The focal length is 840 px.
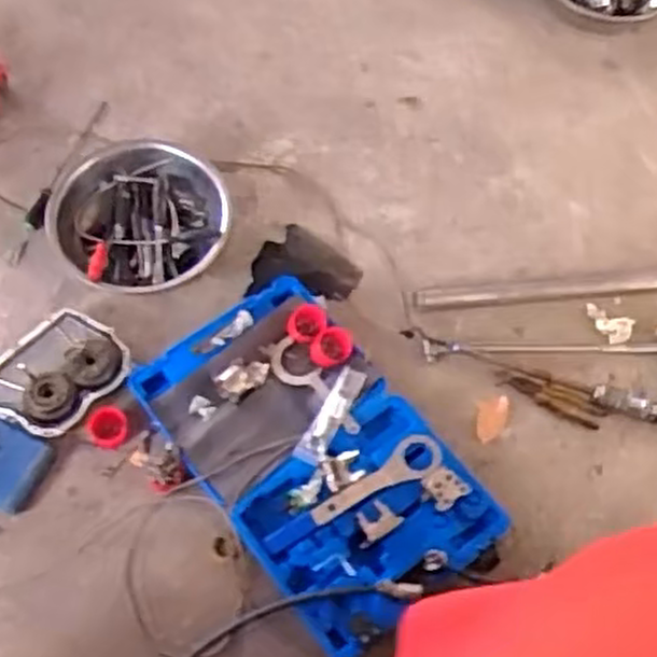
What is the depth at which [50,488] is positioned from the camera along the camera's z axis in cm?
153.0

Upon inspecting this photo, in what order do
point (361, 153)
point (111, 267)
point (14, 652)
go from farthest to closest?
1. point (361, 153)
2. point (111, 267)
3. point (14, 652)

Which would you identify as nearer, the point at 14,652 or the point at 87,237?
the point at 14,652

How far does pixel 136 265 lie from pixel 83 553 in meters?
0.594

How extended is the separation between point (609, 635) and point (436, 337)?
3.431 feet

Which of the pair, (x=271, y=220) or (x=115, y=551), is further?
(x=271, y=220)

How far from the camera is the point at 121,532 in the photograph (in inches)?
59.34

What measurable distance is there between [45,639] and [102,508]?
0.797 ft

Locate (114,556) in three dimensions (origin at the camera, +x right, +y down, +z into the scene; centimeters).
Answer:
(-38.9, 41.5, 149.4)

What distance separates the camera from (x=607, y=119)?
6.783ft

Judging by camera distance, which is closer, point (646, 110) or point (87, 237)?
point (87, 237)

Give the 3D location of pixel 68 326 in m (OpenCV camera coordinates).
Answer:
(-0.513, -0.003, 1.625)

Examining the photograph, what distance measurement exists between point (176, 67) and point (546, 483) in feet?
4.061

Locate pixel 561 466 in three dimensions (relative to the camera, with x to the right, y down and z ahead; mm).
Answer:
(447, 266, 1622)

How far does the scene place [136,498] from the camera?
1532mm

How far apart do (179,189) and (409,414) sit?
2.298 ft

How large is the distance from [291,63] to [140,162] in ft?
1.647

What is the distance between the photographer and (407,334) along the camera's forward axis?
5.574 feet

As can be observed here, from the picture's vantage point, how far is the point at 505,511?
4.999 feet

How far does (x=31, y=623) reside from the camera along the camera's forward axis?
1.438 m

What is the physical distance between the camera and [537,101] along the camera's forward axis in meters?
2.091

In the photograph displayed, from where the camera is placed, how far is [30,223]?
5.850 feet

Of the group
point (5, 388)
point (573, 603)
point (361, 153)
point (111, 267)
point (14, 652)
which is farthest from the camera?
point (361, 153)
